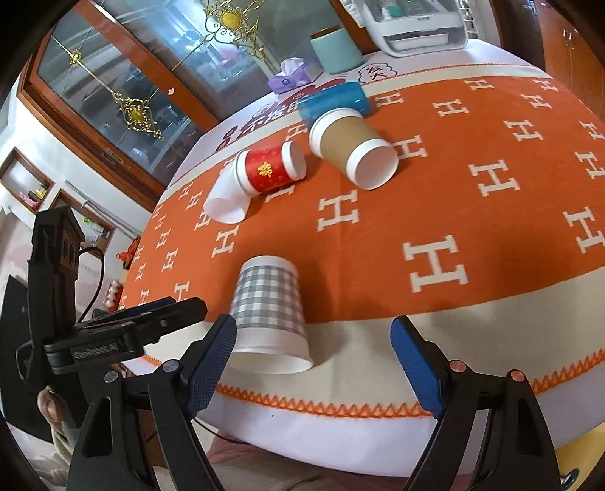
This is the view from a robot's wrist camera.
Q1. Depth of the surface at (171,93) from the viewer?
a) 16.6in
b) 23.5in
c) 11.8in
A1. b

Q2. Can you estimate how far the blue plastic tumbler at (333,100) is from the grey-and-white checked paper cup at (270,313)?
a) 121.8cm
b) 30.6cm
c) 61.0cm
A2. b

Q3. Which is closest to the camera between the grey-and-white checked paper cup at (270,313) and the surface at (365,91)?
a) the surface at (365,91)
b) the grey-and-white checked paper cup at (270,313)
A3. b

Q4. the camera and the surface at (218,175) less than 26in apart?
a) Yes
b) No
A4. a

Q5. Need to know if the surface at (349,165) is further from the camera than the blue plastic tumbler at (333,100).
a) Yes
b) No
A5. b

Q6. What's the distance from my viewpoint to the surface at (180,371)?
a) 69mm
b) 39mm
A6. a

